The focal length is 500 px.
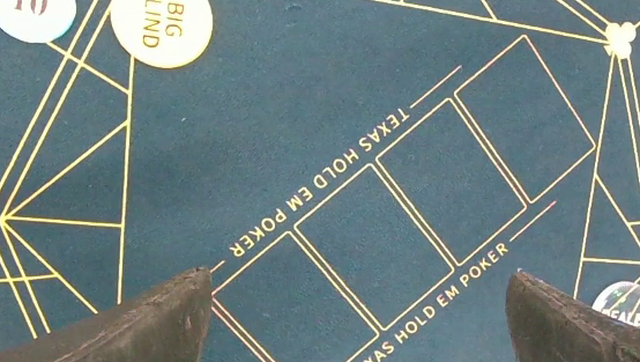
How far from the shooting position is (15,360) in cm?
8.4

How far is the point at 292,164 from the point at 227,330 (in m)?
0.105

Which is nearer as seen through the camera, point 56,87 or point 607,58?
point 56,87

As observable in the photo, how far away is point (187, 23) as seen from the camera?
0.915ft

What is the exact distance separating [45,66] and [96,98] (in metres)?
0.028

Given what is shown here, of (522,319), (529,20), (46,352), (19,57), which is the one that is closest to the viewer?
(46,352)

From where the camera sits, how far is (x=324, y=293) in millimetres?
301

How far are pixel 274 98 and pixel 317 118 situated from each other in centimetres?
2.6

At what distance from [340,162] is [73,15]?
15.9cm

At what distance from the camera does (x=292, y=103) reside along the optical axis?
29.2cm

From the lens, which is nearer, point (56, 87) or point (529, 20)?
point (56, 87)

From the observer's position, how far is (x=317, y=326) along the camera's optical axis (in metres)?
0.302

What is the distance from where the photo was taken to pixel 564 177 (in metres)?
0.317

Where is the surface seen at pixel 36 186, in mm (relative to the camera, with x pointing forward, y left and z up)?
(278, 150, -4)

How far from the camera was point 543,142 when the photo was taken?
0.313m

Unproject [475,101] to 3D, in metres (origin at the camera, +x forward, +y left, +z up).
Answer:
(0.306, -0.096, 0.049)

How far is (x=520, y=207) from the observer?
12.36 inches

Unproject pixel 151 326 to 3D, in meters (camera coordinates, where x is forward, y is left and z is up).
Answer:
(0.111, 0.037, -0.032)

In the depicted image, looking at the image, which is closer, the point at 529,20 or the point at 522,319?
the point at 522,319

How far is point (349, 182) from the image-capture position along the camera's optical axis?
299 millimetres

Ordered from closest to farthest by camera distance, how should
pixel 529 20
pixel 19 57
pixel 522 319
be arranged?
pixel 522 319 → pixel 19 57 → pixel 529 20

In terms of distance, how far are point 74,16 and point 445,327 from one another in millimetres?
276

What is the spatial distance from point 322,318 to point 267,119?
12.3cm
